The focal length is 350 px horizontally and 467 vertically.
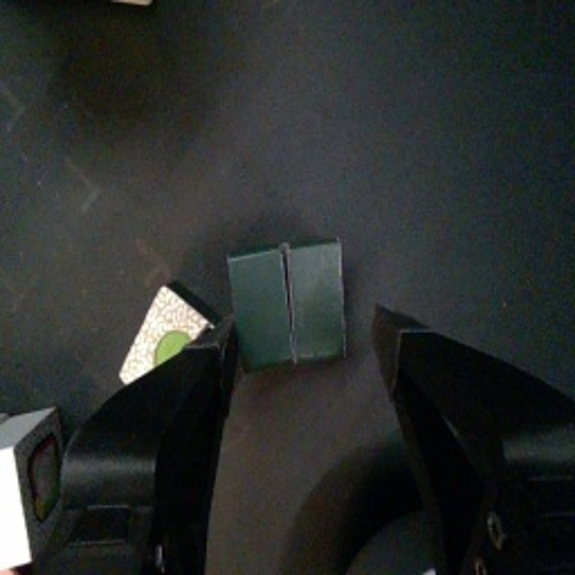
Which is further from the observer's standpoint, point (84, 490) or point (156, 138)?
point (156, 138)

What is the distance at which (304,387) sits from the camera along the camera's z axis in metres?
0.191

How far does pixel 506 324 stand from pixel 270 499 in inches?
5.98

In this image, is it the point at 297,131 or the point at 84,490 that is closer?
the point at 84,490

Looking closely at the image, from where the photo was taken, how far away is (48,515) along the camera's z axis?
0.536 feet

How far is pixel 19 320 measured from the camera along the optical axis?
0.583 feet

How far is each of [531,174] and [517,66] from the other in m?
0.045

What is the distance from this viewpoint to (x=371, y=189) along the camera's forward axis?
18.9 centimetres

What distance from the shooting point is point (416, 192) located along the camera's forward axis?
0.191m

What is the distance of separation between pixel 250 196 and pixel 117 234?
69mm

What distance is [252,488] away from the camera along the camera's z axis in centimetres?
19.2

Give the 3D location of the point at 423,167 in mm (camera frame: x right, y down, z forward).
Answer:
(73, -48, 191)

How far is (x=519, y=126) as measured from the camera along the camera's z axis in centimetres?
19.4

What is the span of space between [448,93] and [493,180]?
0.044m

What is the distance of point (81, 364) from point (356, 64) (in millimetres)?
186

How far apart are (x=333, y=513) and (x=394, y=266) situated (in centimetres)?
10.8

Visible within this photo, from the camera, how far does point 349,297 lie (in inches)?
7.52

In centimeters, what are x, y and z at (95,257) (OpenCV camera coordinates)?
(-9.9, -1.1, 17.9)

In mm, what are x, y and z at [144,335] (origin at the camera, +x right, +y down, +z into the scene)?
(-65, 17, 157)

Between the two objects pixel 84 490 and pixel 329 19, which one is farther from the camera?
pixel 329 19

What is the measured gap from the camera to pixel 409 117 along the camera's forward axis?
18.9cm
